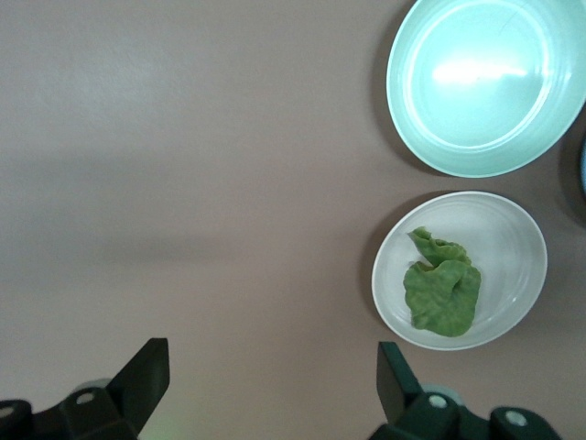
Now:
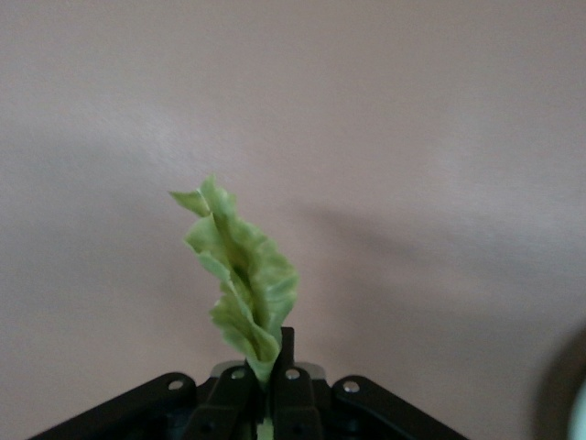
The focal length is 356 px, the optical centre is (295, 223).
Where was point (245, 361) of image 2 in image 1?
on the gripper
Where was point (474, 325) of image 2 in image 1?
[313, 40]
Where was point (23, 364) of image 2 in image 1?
[0, 167]
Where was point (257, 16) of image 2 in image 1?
out of view
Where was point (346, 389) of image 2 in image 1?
on the gripper
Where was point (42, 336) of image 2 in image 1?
[5, 141]
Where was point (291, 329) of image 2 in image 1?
on the gripper
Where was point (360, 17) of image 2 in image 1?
out of view
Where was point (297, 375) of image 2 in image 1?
on the gripper
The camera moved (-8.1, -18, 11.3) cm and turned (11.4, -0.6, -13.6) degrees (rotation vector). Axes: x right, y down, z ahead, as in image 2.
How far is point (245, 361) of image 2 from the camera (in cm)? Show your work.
Match in image 1: it moves with the camera, so can't triangulate
Depth by eye ≈ 12.7 cm
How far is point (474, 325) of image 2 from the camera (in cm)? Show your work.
Match in image 1: (313, 40)
Lens distortion: small
With the camera's turn undone = (313, 40) rotated by (-11.4, 0.6, 13.6) degrees = (347, 130)
Disparity in y = 130 − 325 = -195 px
Pixels from centre = 130 − 223 = -93 px
Depth = (focal length × move down − pixels from centre × move ahead) ÷ disparity = (356 × (-18) − (-93) × 11.3) ÷ (-195) = (-6408 − (-1050.9)) ÷ (-195) = -5357.1 ÷ (-195) = 27.5 cm
